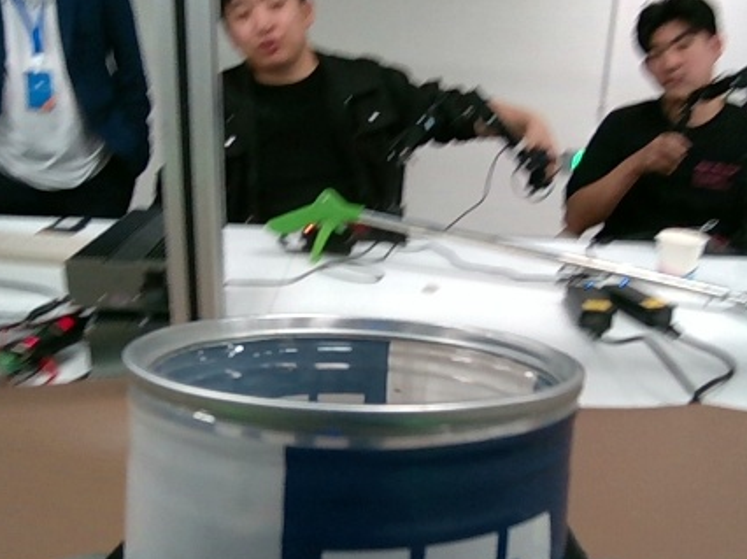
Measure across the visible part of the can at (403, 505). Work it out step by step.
Real size ≈ 7.4 cm
Edges: (127, 505), (567, 505)
Apparent size = 567 - 127 = 440 px
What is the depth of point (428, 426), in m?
0.096
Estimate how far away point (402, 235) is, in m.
1.206
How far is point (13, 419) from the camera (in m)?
0.594
